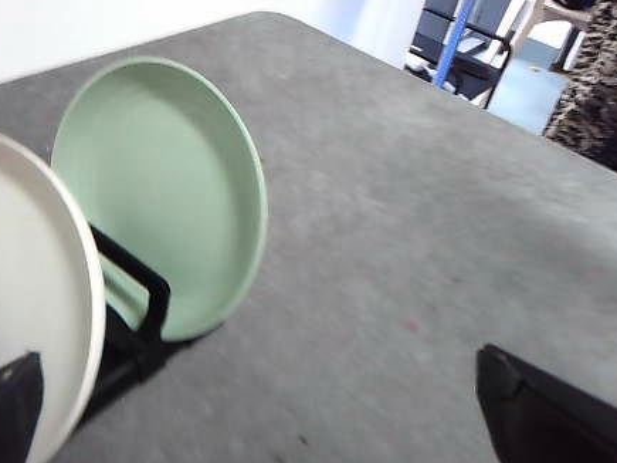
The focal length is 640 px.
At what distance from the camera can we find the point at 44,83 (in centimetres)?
76.6

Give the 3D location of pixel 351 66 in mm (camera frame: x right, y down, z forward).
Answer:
(63, -249, 981)

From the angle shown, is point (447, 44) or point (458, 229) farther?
point (447, 44)

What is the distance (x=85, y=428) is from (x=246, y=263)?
157 mm

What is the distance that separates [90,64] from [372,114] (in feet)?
1.234

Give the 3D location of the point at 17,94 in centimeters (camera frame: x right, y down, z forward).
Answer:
(-33.8, -16.0, 73.2)

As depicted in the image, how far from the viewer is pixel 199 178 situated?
1.502 feet

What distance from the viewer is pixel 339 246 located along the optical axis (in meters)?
0.639

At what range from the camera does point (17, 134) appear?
26.41 inches

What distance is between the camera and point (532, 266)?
676 millimetres

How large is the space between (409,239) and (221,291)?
0.912ft

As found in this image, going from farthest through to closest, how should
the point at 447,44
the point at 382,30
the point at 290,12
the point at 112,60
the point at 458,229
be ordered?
the point at 382,30 → the point at 447,44 → the point at 290,12 → the point at 112,60 → the point at 458,229

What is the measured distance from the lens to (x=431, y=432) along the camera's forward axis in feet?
1.598

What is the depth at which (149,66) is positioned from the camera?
0.452 meters

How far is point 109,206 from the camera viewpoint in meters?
0.496

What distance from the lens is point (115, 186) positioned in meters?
0.494

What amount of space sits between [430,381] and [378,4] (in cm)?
111.3

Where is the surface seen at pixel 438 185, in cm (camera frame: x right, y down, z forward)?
(15.1, -5.4, 76.4)

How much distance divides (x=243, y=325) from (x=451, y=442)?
0.183 metres

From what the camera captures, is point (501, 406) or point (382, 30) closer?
point (501, 406)

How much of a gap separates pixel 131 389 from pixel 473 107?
2.214 ft

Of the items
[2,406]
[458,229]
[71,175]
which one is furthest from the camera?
[458,229]

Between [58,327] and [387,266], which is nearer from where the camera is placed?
[58,327]
